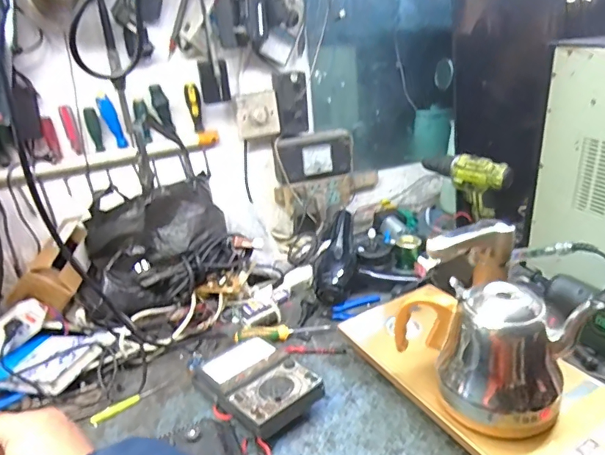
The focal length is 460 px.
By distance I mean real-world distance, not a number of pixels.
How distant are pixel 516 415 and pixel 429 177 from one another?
0.825m

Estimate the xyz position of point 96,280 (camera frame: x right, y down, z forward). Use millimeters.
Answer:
(-376, 96, 842)

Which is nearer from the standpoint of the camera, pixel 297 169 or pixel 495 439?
pixel 495 439

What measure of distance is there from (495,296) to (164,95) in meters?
0.730

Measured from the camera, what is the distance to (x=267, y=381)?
0.635m

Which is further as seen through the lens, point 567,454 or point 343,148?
point 343,148

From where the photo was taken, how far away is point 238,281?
865 millimetres

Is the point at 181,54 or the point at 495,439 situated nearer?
the point at 495,439

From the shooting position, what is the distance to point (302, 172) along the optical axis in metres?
1.034

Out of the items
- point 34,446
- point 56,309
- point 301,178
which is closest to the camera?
point 34,446

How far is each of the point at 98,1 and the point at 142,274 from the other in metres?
0.476

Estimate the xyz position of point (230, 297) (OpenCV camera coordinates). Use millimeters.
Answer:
(-140, 135, 886)

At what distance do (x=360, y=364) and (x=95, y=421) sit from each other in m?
0.401

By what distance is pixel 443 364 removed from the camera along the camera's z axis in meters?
0.559

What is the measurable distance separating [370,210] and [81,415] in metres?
0.791

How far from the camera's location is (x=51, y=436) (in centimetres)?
46.7

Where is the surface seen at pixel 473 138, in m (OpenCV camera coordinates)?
(0.386, -0.201, 1.020)

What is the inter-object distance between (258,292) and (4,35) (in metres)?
0.606

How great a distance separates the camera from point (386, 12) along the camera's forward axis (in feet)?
3.462

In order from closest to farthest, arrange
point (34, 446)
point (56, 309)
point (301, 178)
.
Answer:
point (34, 446)
point (56, 309)
point (301, 178)

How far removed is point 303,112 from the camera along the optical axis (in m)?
1.022

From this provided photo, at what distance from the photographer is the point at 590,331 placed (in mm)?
667

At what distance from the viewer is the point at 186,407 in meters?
0.672
